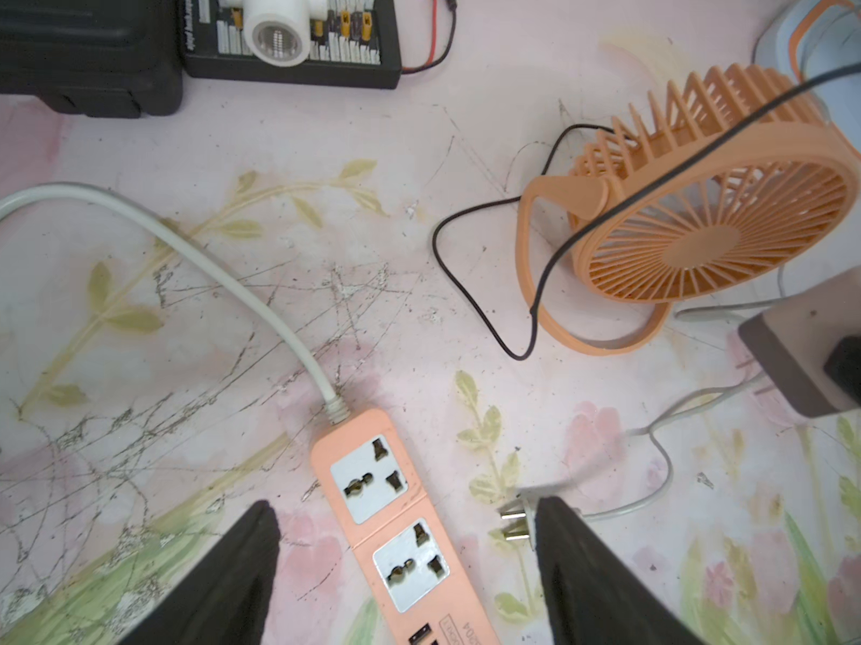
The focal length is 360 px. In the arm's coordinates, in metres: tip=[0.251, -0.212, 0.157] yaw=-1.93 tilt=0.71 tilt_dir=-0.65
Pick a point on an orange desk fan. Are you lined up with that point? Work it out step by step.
Orange desk fan: pixel (756, 202)
Spot straight below the gripper: (359, 455)
Error right in the image ≈ 0.188 m
Error up in the image ≈ 0.117 m
Image right, in the arm's axes = (cos(yaw), sin(yaw)) = (cos(-1.93), sin(-1.93)) = (-0.352, -0.936)
Image up, in the arm's axes = (-sin(yaw), cos(yaw)) = (0.936, -0.352)
Move = error right * image right + error up * image up = 0.188 * (-0.352, -0.936) + 0.117 * (0.936, -0.352) = (0.043, -0.217) m
New position = tip + move = (0.251, -0.212) + (0.043, -0.217) = (0.294, -0.429) m
Length of the move = sqrt(0.043^2 + (-0.217)^2) = 0.221 m
Lined up (within 0.02 m)? 0.221 >= 0.02, so no
